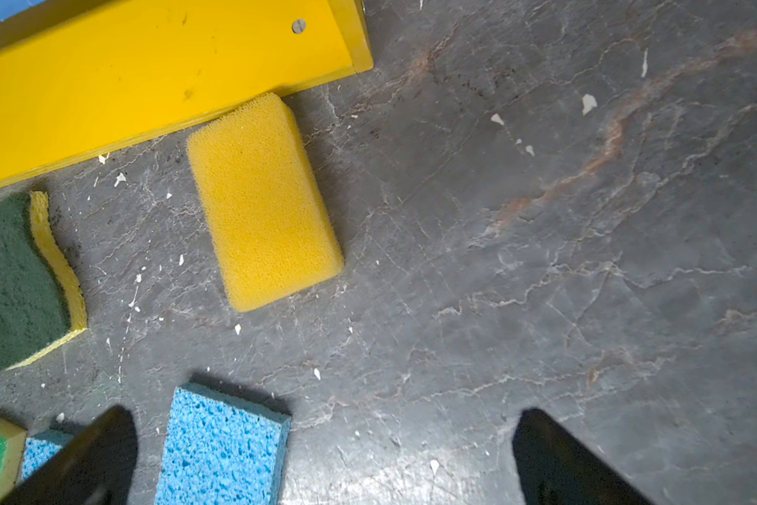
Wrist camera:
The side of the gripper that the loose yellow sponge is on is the left.
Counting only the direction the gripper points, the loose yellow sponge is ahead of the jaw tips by 147 millimeters.
